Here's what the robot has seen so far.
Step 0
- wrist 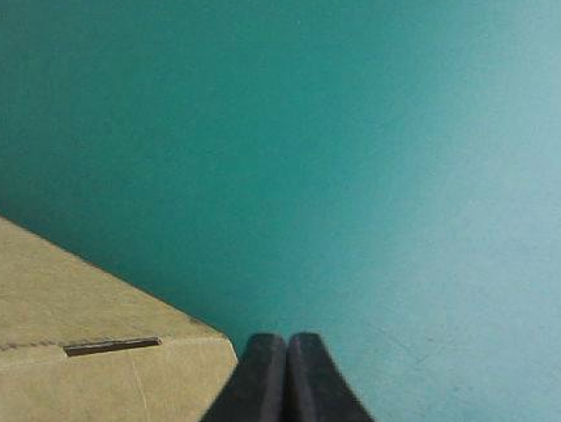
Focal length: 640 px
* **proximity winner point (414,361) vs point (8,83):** Point (414,361)
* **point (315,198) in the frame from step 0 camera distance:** 42.1 cm
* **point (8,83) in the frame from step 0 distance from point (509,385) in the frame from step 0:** 41.4 cm
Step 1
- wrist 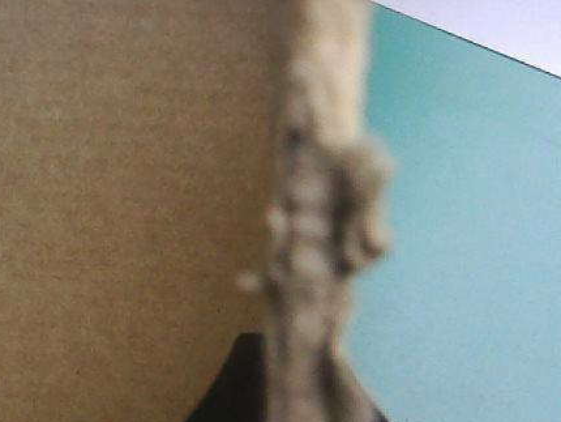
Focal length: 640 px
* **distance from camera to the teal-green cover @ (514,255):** 43.3 cm
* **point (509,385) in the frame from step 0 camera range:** 35.4 cm
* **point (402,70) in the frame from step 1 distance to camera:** 50.2 cm
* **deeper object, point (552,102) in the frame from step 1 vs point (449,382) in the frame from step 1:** Point (552,102) in the frame from step 1
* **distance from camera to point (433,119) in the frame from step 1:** 48.1 cm
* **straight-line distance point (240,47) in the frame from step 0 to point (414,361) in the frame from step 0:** 25.1 cm
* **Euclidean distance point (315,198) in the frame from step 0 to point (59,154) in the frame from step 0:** 19.4 cm
